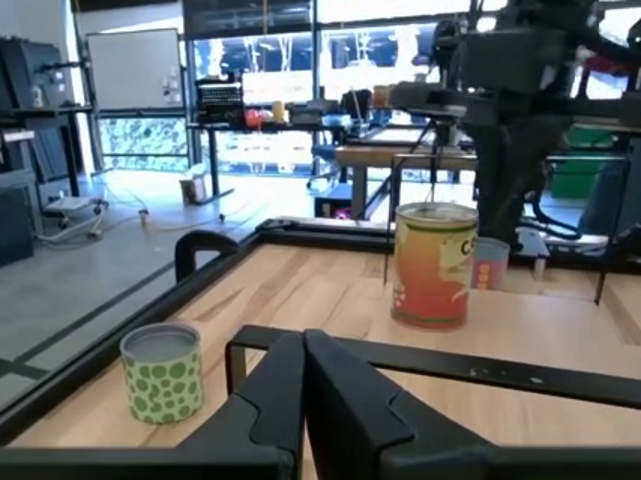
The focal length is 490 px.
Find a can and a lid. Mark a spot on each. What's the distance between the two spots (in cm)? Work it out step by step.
Can: pixel (436, 233), depth ≈ 40.2 cm
Lid: pixel (162, 342), depth ≈ 39.9 cm
Gap across the image ≈ 24.2 cm
Depth gap = 40.2 - 39.9 = 0.3 cm
Straight-line distance = sqrt(gap across the image^2 + depth gap^2) = sqrt(24.2^2 + 0.3^2) = 24.2 cm
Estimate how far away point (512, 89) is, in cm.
31.0
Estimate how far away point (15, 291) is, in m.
2.717
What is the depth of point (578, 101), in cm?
31.5
